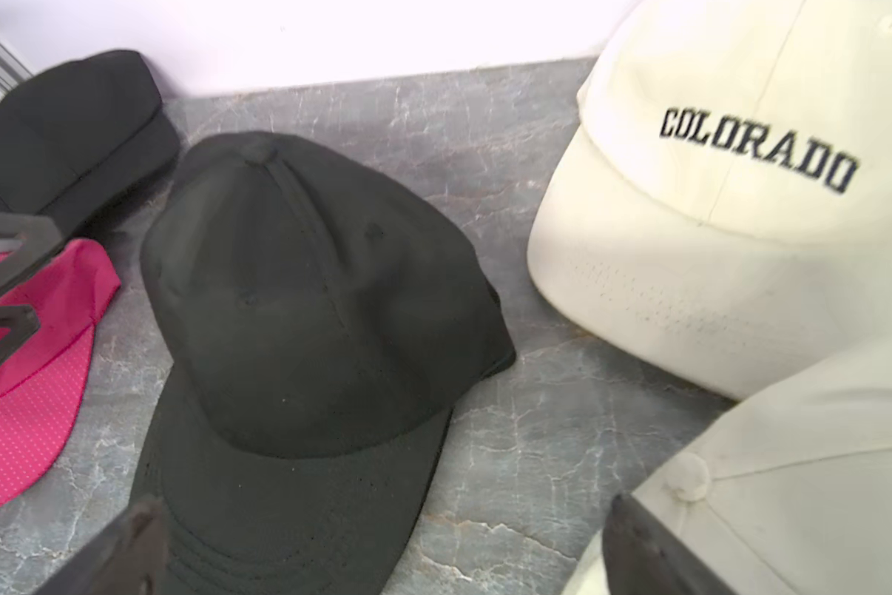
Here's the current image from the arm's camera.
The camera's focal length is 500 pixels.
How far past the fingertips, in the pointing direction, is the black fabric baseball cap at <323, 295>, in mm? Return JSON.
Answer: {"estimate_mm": 119}
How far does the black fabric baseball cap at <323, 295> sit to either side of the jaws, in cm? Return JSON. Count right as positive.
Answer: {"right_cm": -2.5}
